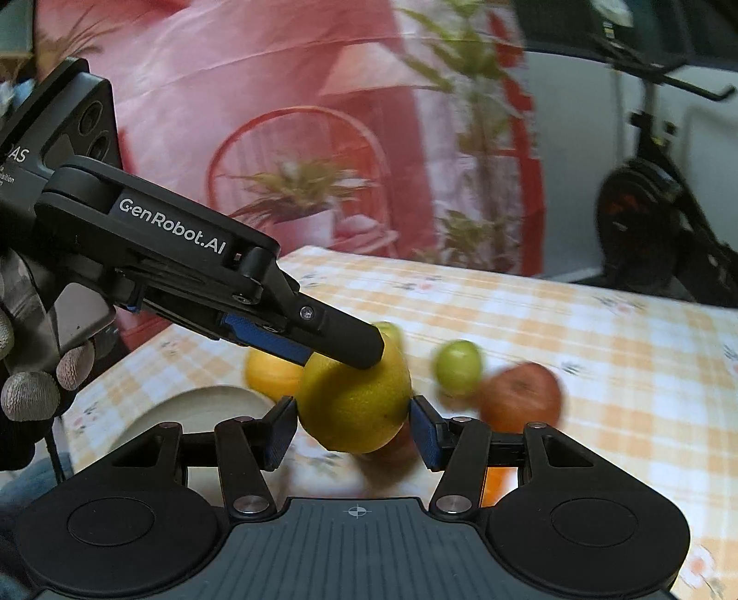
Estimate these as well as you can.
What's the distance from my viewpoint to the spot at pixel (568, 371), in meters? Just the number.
0.266
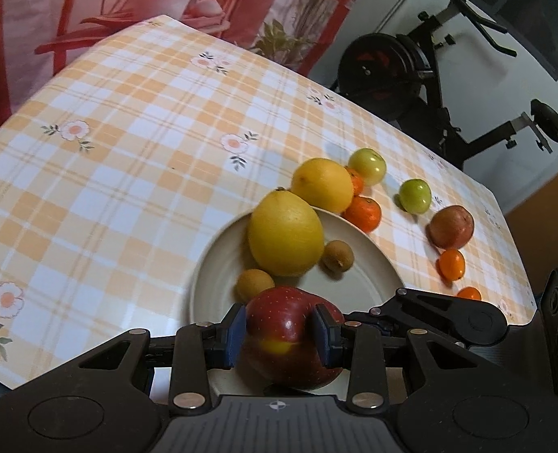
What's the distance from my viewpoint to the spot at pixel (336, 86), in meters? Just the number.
1.591
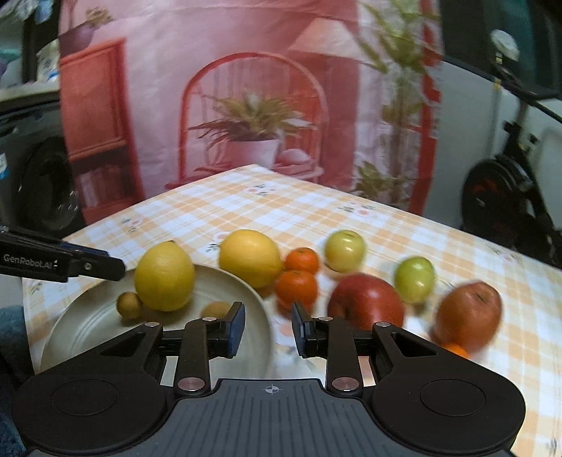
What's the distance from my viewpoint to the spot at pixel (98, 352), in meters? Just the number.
0.063
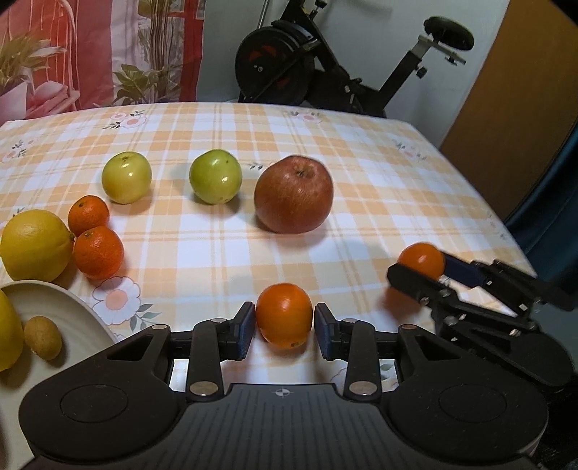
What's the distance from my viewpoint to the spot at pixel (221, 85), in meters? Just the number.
1.317
